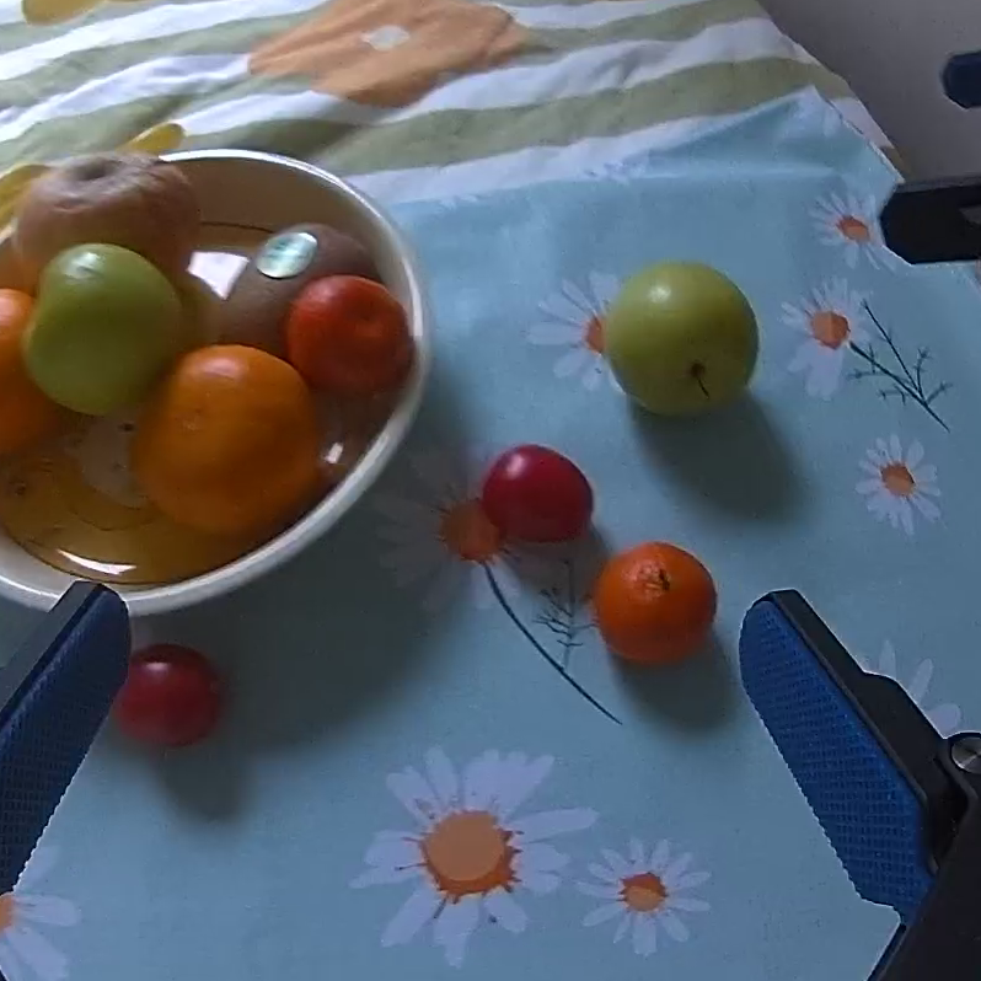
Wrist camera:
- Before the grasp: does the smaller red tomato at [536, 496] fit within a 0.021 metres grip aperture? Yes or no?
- No.
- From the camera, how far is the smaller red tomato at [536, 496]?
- About 0.226 metres.
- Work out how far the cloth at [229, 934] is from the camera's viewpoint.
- About 0.167 metres.
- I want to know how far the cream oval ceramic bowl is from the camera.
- About 0.307 metres.
